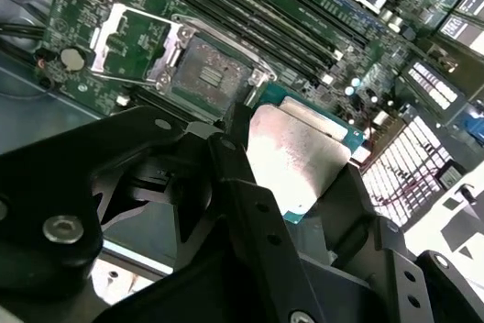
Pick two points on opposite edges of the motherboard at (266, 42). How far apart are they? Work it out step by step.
Physical span: about 32.5 cm
Opposite edges: (42, 42), (414, 42)
Span in the image = 414 - 42 = 372 px
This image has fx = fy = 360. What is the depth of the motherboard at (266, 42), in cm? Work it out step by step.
Depth = focal length * physical span / span in the image = 360 * 32.5 / 372 = 31.5 cm
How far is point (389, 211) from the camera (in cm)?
27.5
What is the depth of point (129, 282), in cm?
49.0
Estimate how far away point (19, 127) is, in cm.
28.5
